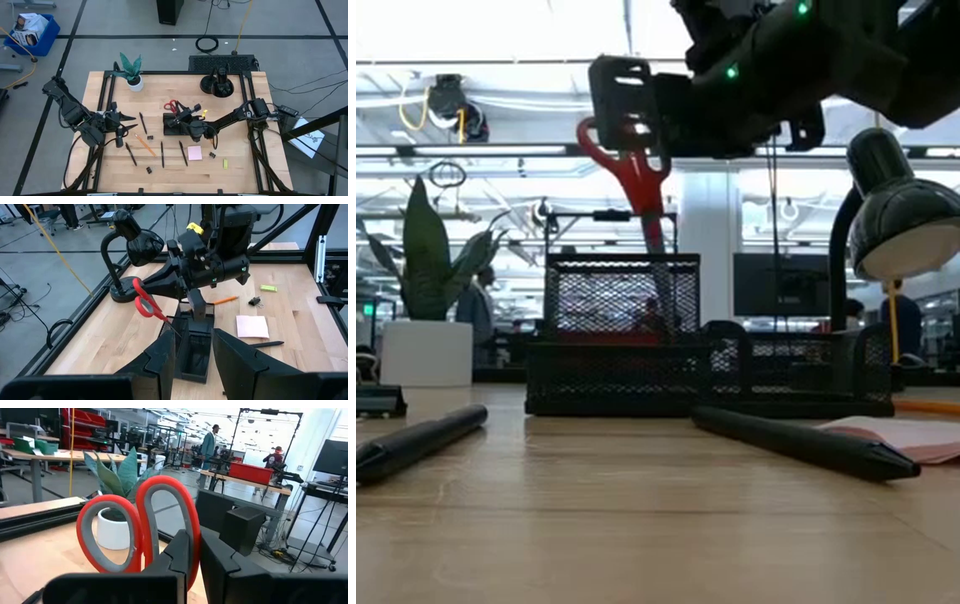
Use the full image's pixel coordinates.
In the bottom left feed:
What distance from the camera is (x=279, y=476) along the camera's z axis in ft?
8.14

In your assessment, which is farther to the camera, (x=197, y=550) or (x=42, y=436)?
(x=42, y=436)

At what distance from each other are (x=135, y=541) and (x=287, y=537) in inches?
118.20

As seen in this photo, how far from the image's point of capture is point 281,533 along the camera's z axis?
2.63 metres

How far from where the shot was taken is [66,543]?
1.341ft

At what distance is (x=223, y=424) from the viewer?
472.1 cm

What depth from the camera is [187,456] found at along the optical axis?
5.31 meters

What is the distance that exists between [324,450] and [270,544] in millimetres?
1326

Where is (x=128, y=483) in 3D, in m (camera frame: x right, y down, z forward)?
(-0.118, -0.060, 0.446)

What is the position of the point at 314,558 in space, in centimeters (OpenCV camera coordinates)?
(186.6, 67.6, 231.2)

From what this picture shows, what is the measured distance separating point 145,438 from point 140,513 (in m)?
5.24

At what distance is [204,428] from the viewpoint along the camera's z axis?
499.0 centimetres

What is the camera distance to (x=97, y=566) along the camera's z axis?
0.10 metres

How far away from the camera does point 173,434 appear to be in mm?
5149

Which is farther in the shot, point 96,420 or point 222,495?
point 96,420

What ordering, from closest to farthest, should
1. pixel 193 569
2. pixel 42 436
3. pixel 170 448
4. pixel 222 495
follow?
1. pixel 193 569
2. pixel 222 495
3. pixel 42 436
4. pixel 170 448

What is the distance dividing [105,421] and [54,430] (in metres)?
1.14

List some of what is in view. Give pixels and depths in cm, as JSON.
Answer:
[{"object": "scissors", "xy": [138, 526], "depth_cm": 10.1}]
